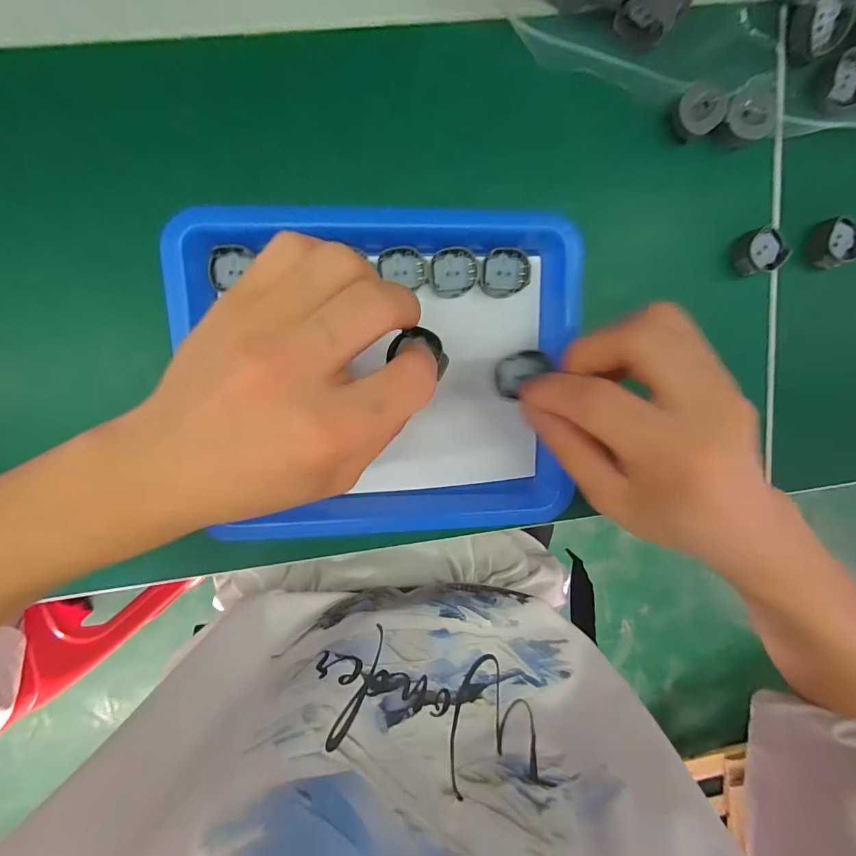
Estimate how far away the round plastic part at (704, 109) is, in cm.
23.1
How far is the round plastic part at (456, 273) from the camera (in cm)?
23.5
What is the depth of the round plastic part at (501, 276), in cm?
23.9
